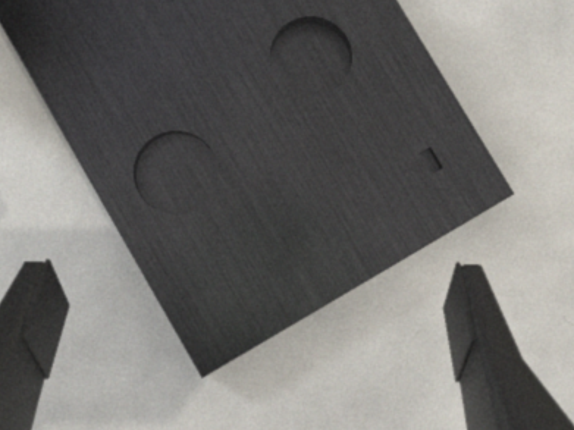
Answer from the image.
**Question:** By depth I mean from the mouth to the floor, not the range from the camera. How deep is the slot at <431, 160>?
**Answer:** 4 millimetres.

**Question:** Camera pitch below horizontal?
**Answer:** 84 deg.

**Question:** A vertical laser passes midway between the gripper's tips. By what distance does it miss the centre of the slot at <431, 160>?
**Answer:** 70 millimetres.

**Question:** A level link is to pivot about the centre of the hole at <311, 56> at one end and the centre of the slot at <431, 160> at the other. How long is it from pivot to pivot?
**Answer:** 53 millimetres.

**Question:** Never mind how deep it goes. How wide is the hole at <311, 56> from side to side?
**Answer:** 28 millimetres.

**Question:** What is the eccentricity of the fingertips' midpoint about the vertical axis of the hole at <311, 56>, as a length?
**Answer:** 78 millimetres.

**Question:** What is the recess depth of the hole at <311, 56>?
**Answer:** 6 millimetres.

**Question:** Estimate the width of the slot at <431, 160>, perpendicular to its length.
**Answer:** 4 millimetres.

